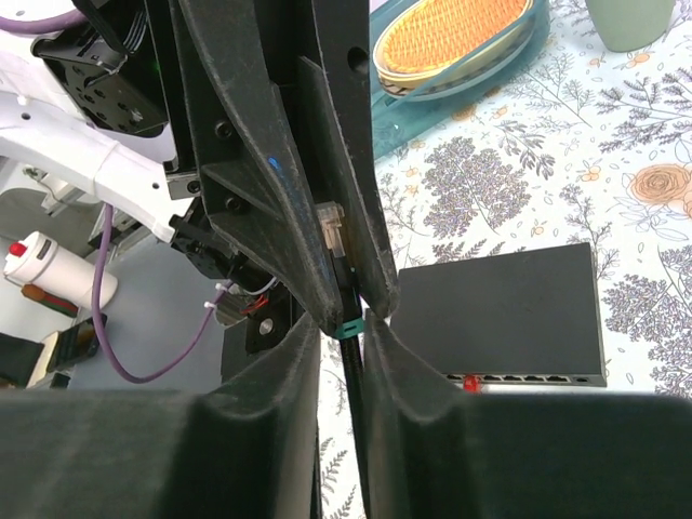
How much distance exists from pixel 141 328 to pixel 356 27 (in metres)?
0.664

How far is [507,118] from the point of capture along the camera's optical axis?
45.9 centimetres

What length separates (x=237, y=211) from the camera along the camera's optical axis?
0.552 feet

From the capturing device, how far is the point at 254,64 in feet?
0.407

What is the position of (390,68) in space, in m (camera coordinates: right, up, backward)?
(0.056, 0.246, -0.531)

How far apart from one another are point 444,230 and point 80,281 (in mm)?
665

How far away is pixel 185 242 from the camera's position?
1.411ft

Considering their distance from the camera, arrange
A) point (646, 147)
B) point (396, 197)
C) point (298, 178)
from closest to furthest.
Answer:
point (298, 178) → point (646, 147) → point (396, 197)

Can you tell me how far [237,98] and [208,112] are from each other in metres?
0.028

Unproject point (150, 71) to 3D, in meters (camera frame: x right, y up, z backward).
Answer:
(-0.107, 0.106, -0.231)

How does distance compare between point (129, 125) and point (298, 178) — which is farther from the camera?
point (129, 125)

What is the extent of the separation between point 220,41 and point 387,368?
0.332ft

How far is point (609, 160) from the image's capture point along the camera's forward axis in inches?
14.24

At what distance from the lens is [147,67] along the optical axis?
230 millimetres

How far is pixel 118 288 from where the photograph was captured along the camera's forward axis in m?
0.815

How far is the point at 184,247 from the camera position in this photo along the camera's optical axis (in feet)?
1.428

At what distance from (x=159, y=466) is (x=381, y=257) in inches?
3.96

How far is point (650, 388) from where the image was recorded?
0.262 metres

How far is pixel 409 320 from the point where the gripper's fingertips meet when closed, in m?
0.222

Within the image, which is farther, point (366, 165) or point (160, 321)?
point (160, 321)

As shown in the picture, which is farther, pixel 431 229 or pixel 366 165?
pixel 431 229

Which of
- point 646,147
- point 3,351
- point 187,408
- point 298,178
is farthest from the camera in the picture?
point 3,351

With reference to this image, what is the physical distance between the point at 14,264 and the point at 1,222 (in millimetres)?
929

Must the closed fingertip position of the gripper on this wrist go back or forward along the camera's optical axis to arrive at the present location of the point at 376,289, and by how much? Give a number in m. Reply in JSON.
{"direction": "back", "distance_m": 0.021}

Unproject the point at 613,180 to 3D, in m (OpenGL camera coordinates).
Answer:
(0.223, 0.070, -0.351)

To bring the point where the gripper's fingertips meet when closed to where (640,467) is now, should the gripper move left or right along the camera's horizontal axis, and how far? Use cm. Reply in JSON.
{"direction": "right", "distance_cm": 2.3}

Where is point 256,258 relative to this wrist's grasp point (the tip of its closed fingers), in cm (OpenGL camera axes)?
(-3.1, 2.1, -0.4)
